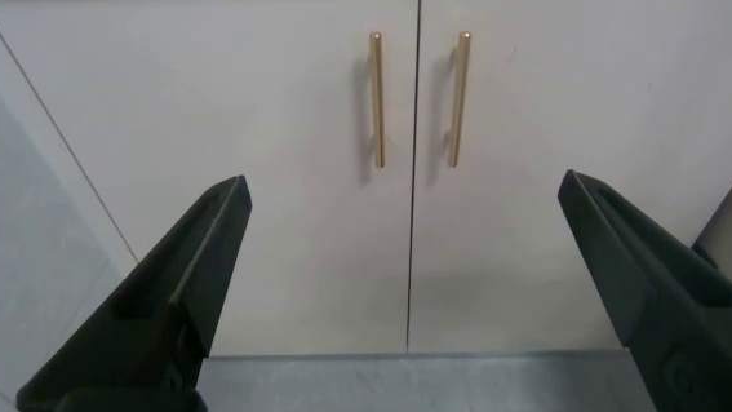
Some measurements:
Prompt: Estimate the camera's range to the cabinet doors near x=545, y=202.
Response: 0.591 m

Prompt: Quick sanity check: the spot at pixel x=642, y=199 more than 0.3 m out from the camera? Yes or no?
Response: yes

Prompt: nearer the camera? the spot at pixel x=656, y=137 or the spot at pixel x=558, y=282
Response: the spot at pixel x=656, y=137

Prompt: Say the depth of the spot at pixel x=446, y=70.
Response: 0.460 m

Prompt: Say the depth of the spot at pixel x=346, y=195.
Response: 0.584 m

